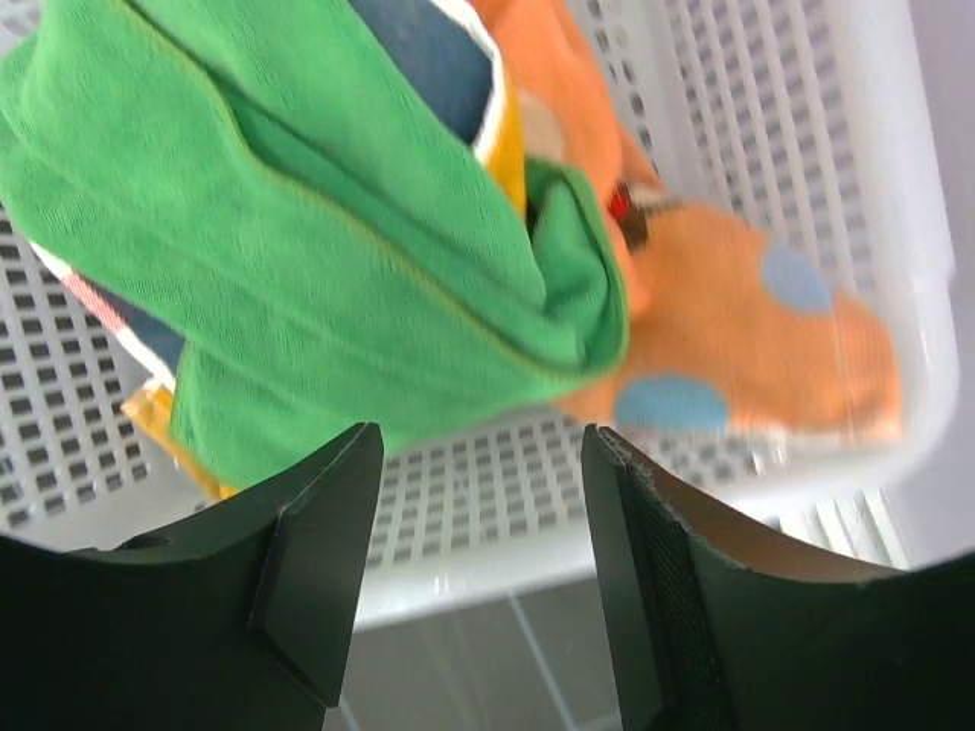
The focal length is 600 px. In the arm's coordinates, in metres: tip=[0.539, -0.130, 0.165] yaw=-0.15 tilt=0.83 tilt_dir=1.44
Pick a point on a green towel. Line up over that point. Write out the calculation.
Green towel: pixel (232, 160)
Where the gripper would land: (485, 408)
Gap right in the picture ≈ -0.077 m
Gap up in the picture ≈ 0.078 m
Picture right, in the arm's axes = (cos(yaw), sin(yaw)) = (cos(-0.15), sin(-0.15)) = (0.989, -0.149)
Picture up, in the arm's axes = (-sin(yaw), cos(yaw)) = (0.149, 0.989)
Move = gap right · picture right + gap up · picture up = -0.077 · (0.989, -0.149) + 0.078 · (0.149, 0.989) = (-0.065, 0.089) m
Goal = tip + move = (0.539, -0.130) + (-0.065, 0.089) = (0.474, -0.041) m
Length of the move = √((-0.065)² + 0.089²) = 0.110 m
Lined up to begin with (within 0.02 m)? 0.110 ≥ 0.02, so no
